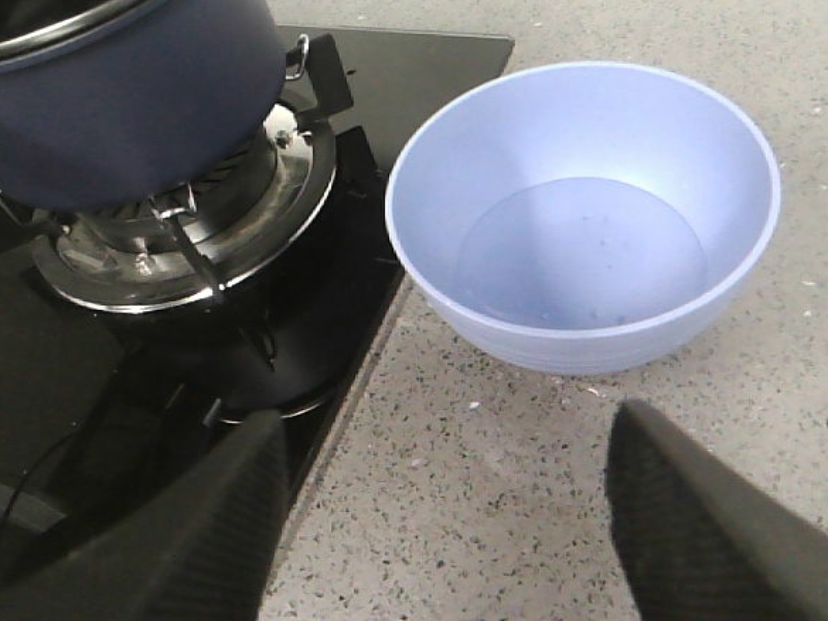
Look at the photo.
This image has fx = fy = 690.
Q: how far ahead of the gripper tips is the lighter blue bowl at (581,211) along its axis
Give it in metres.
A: 0.226 metres
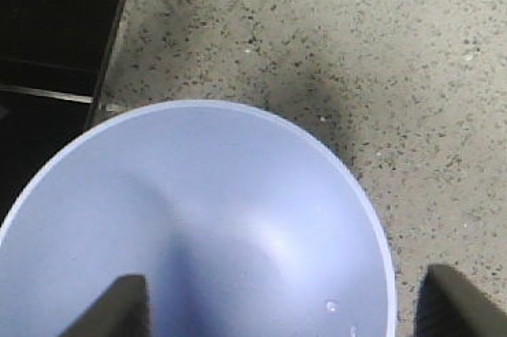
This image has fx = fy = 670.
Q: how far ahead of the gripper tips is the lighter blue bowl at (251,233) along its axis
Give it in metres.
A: 0.170 metres
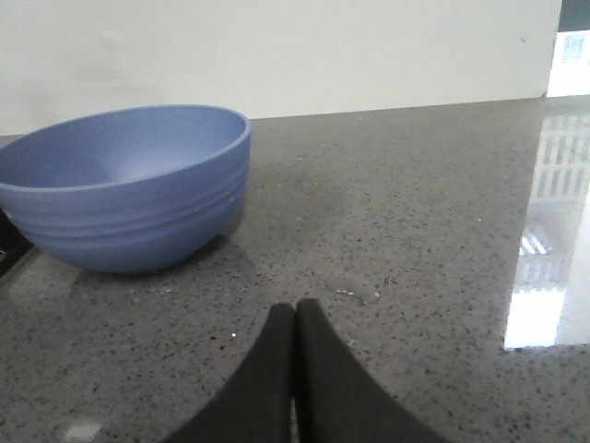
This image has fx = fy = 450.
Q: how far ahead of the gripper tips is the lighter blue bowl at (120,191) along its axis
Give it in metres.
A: 0.098 metres
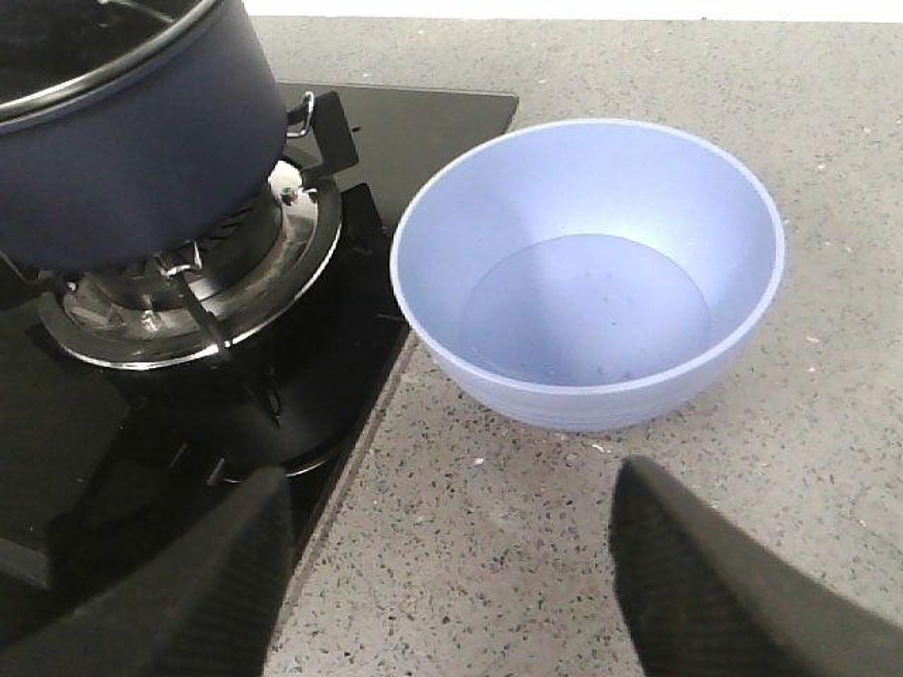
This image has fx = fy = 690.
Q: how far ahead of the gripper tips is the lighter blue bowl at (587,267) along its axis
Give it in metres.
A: 0.226 metres
